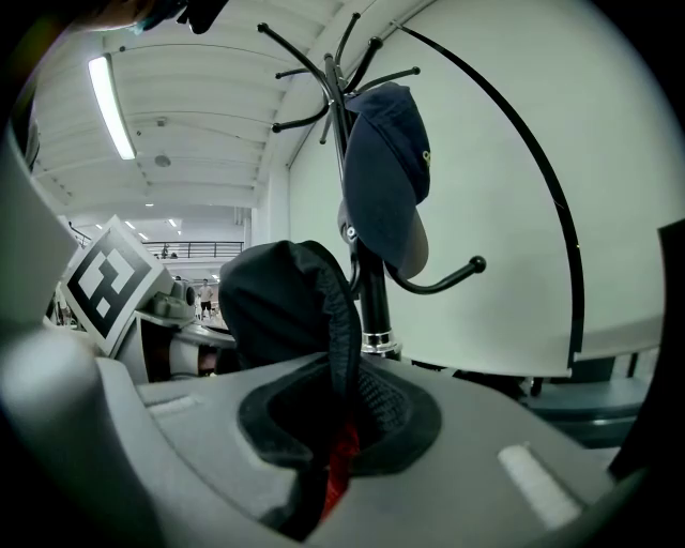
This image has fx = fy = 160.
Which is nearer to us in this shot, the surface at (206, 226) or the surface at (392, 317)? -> surface at (392, 317)
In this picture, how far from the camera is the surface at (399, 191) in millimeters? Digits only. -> 125
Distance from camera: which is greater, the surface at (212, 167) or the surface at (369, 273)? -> surface at (212, 167)
